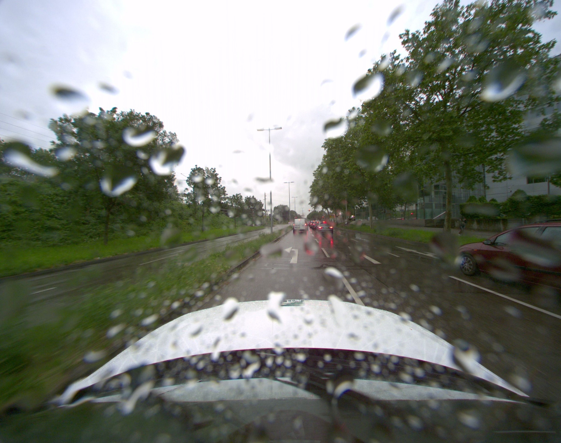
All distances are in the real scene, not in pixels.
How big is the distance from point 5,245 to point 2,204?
4481mm

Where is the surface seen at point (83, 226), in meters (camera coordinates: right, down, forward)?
(-17.83, 0.57, 18.62)

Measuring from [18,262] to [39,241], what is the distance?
8.61m

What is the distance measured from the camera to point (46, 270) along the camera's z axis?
26.9 ft

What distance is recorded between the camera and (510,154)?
30.9 feet

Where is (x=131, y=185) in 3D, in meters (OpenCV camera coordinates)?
(-10.80, -2.44, 14.87)

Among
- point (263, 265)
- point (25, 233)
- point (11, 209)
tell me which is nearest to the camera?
point (263, 265)

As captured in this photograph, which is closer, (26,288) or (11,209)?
(26,288)

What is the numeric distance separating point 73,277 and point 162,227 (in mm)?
19274

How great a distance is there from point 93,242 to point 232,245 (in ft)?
41.1

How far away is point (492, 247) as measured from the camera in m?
4.98

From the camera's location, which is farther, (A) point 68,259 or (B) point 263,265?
(A) point 68,259

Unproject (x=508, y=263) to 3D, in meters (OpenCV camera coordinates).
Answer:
(4.86, 0.92, 4.55)

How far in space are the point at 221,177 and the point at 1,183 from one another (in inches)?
796

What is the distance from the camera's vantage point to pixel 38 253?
11.0 meters

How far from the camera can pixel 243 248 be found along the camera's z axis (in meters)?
8.63

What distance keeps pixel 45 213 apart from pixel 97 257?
12.2 meters

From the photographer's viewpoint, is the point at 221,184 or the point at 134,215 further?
the point at 221,184

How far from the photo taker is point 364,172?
25.6 meters

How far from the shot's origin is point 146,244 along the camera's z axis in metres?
15.3

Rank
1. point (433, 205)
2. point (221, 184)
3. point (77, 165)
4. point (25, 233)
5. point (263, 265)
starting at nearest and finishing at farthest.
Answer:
1. point (263, 265)
2. point (77, 165)
3. point (25, 233)
4. point (221, 184)
5. point (433, 205)

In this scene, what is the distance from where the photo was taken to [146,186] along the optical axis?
15.8 metres

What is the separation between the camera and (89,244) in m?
15.8
